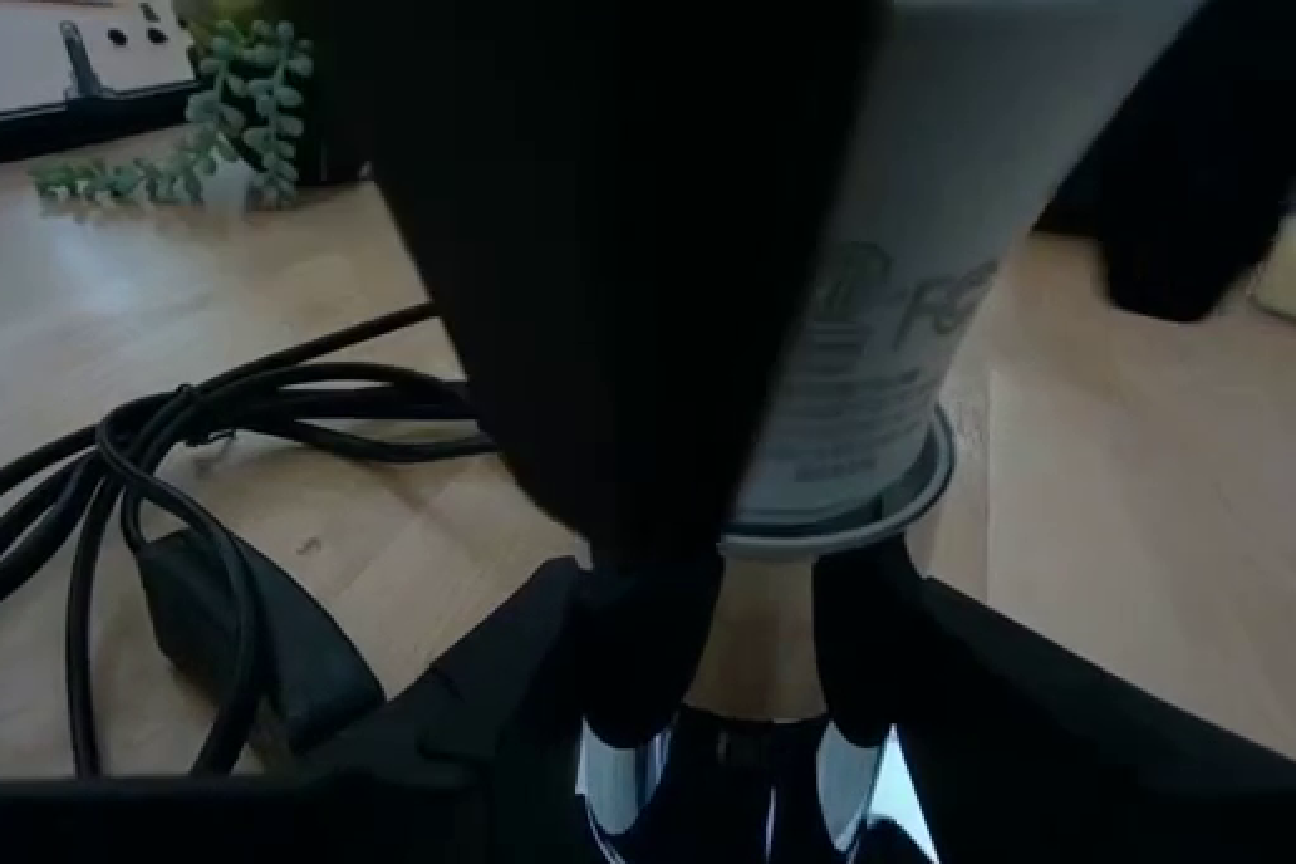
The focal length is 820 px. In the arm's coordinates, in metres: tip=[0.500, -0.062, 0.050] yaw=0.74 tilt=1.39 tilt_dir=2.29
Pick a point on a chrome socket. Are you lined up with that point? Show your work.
Chrome socket: pixel (737, 737)
Where the gripper would land if lowered vertically: (687, 828)
Error right in the image ≈ -0.001 m
Error up in the image ≈ -0.022 m (as if seen from straight overhead; perspective puts the point's pixel above the landing spot)
Image right, in the arm's axes = (cos(yaw), sin(yaw)) = (cos(0.74), sin(0.74)) = (0.738, 0.674)
Image up, in the arm's axes = (-sin(yaw), cos(yaw)) = (-0.674, 0.738)
Move = error right · image right + error up · image up = -0.001 · (0.738, 0.674) + (-0.022) · (-0.674, 0.738) = (0.014, -0.017) m
New position = tip + move = (0.500, -0.062) + (0.014, -0.017) = (0.514, -0.079) m
Distance to move = √(0.014² + (-0.017)²) = 0.022 m
Lined up (within 0.02 m)? 0.022 ≥ 0.02, so no
